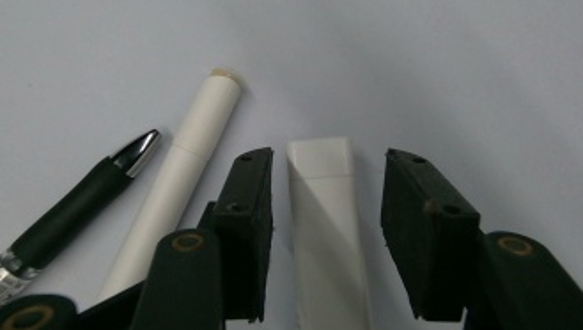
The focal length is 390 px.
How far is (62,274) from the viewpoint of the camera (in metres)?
0.124

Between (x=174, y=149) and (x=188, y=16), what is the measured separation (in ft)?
0.169

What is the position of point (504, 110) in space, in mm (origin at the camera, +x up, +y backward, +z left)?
(20, -138, -77)

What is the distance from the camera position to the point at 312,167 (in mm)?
118

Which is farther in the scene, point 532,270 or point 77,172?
point 77,172

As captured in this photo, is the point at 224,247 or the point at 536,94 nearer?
the point at 224,247

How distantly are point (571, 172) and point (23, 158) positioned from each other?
0.189 m

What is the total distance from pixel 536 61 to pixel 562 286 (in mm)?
112

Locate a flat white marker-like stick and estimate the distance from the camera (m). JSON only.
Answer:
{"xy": [323, 240], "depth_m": 0.094}

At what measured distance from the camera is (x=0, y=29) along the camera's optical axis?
0.135 metres

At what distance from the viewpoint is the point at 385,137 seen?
0.442ft

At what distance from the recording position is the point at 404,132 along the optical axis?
13.5 centimetres

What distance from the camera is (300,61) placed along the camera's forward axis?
13.7 centimetres

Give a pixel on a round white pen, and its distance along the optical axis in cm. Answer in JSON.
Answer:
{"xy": [174, 178], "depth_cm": 12.0}

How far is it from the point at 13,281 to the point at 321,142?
0.101 metres

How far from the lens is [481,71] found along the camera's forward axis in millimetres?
139

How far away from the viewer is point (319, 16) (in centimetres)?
14.0

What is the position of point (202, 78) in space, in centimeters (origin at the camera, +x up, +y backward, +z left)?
(3.0, -13.5, 3.1)

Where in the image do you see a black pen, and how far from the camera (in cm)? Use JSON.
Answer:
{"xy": [66, 224], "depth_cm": 11.8}

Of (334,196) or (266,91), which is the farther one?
(266,91)
